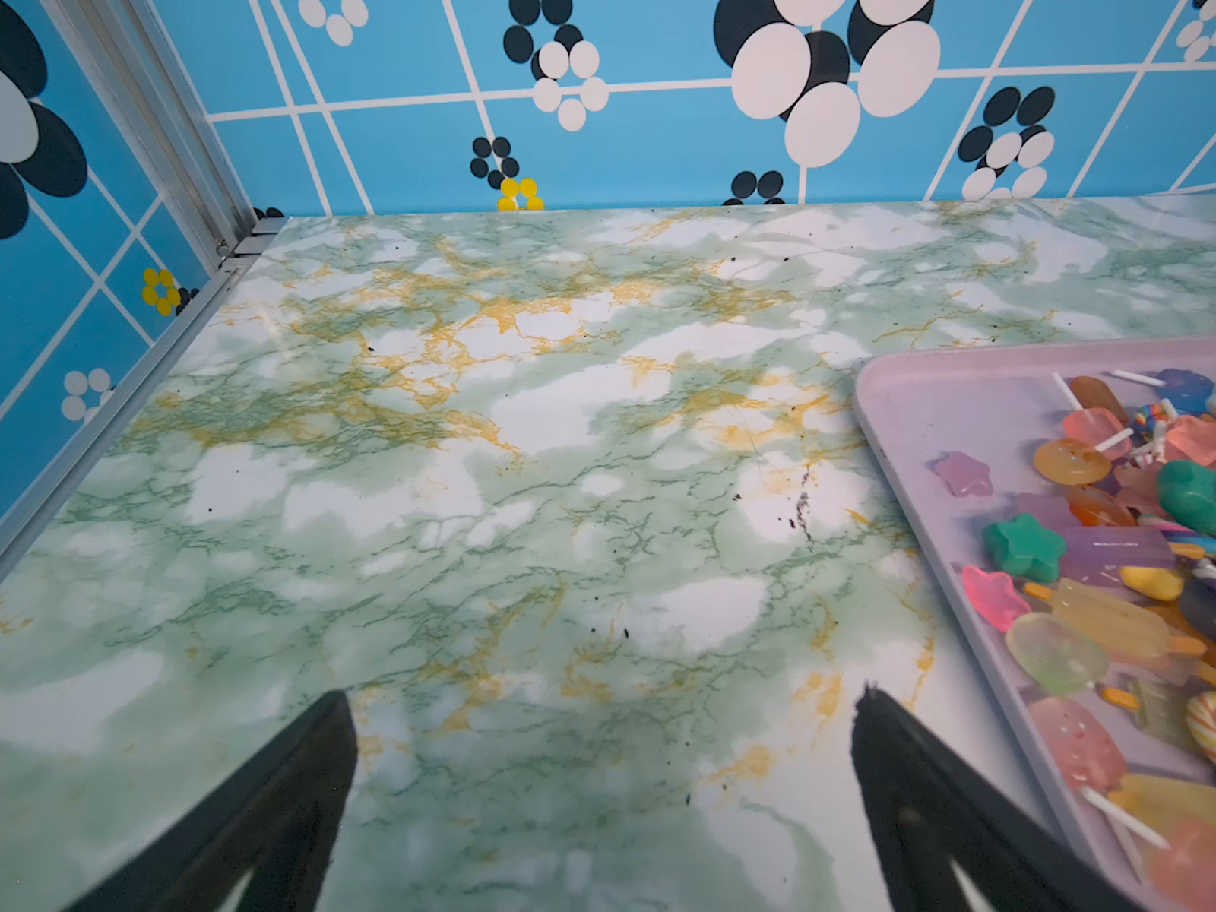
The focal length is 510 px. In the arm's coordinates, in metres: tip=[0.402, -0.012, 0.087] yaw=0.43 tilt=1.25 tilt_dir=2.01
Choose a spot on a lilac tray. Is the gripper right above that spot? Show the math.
Lilac tray: at (1011, 406)
Spot straight below the gripper: (596, 809)
Offset right in the picture ≈ 0.201 m
Offset up in the picture ≈ 0.150 m
Picture right, in the arm's axes = (cos(yaw), sin(yaw)) = (cos(0.43), sin(0.43)) = (0.909, 0.417)
Picture up, in the arm's axes = (-sin(yaw), cos(yaw)) = (-0.417, 0.909)
Move = offset right * picture right + offset up * picture up = 0.201 * (0.909, 0.417) + 0.150 * (-0.417, 0.909) = (0.120, 0.220) m
Target = tip + move = (0.402, -0.012) + (0.120, 0.220) = (0.522, 0.208) m
Distance to move = sqrt(0.120^2 + 0.220^2) = 0.251 m
Lined up (within 0.02 m)? 0.251 >= 0.02, so no
